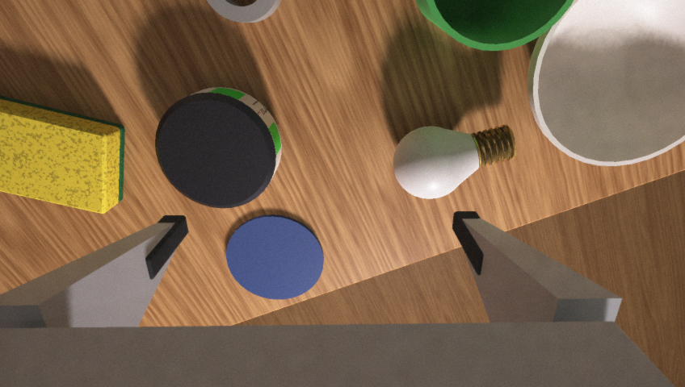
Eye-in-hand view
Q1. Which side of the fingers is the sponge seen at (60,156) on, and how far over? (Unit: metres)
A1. 0.19 m to the left.

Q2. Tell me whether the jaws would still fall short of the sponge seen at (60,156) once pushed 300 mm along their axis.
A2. Nope.

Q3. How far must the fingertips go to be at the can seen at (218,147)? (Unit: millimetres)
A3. 148 mm.

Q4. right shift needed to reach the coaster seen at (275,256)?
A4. Nope.

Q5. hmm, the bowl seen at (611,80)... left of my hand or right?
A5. Right.

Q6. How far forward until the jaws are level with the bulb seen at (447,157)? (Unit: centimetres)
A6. 11 cm.

